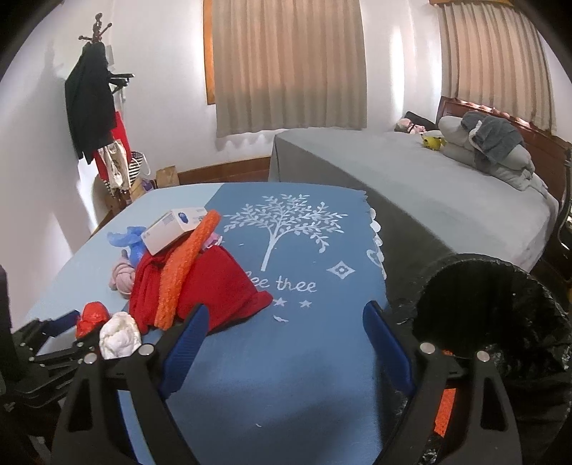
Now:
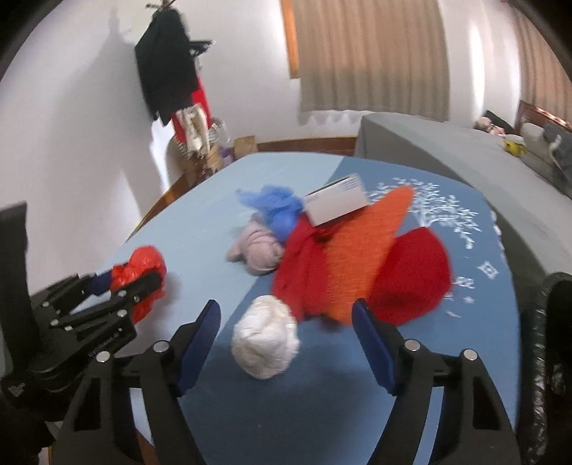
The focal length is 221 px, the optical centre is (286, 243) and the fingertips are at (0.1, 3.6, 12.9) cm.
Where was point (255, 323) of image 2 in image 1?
[108, 329]
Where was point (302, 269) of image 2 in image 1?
[142, 291]
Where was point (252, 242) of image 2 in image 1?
[118, 273]
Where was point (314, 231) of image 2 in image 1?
[152, 260]
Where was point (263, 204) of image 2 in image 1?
[124, 242]
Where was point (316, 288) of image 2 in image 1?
[149, 304]
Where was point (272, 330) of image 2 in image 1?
[120, 334]
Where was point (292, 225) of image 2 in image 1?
[141, 256]
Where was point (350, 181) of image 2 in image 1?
[169, 216]
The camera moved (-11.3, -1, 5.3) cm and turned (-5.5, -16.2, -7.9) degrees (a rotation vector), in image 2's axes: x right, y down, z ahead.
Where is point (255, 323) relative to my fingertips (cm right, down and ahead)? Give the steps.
Same point in image 1: (108, 329)
Lens distortion: too large to triangulate
Estimated depth ≈ 13.4 cm
Right of the camera ≈ -2.0 cm
Down from the camera ≈ 5.1 cm
From the fingertips = (right, down, depth) - fingertips = (-2.0, 5.1, 13.4) - (0.1, 3.6, 12.9) = (-2.1, 1.5, 0.5) cm
Between the fingers? maybe
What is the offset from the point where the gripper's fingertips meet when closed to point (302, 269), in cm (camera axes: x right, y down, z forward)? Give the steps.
Same point in image 1: (142, 291)
Lens distortion: too large to triangulate
Estimated depth ≈ 18.5 cm
Right of the camera = (x - centre x) · depth / focal length = (302 - 286) · 18.5 / 221 = 1.3 cm
Down from the camera = (y - centre y) · depth / focal length = (269 - 243) · 18.5 / 221 = 2.2 cm
From the fingertips = (right, down, depth) - fingertips = (1.3, 2.2, 18.5) - (0.1, 3.6, 12.9) = (1.2, -1.4, 5.6) cm
Between the fingers? no
